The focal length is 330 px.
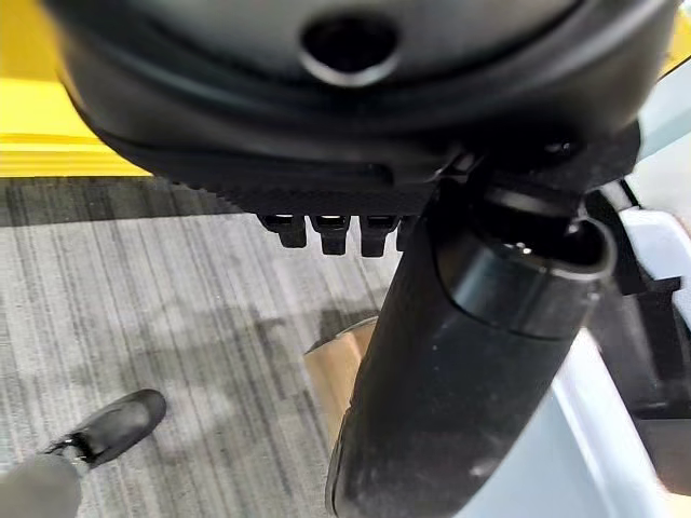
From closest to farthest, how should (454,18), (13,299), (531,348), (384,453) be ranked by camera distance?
(454,18) → (531,348) → (384,453) → (13,299)

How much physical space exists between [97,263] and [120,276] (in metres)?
0.04

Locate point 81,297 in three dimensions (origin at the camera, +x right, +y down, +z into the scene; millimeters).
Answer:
(-430, 39, 504)

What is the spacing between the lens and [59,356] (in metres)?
0.47

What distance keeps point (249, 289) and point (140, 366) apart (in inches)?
7.89

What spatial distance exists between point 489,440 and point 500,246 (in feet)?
0.17

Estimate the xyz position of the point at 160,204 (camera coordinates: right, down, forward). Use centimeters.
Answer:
(-36.0, -12.1, 58.9)

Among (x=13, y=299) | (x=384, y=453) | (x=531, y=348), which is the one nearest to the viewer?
(x=531, y=348)

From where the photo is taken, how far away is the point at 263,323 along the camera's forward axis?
59.0 cm

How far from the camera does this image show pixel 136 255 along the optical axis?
21.62 inches

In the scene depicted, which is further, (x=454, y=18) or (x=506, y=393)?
(x=506, y=393)

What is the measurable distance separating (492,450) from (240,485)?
21.65 inches

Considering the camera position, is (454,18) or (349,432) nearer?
(454,18)

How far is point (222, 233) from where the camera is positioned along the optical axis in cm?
61.5

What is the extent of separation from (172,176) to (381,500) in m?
0.10

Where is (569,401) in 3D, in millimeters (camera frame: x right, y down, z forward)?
(136, 85, 214)

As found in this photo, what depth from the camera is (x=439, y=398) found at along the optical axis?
0.264 feet

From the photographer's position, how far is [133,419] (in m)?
0.47

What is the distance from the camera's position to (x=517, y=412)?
3.10 inches

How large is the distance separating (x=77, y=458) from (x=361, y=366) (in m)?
0.56

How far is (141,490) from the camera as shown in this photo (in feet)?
1.50

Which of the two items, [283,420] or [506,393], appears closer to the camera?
[506,393]

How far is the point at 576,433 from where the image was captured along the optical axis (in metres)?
0.21
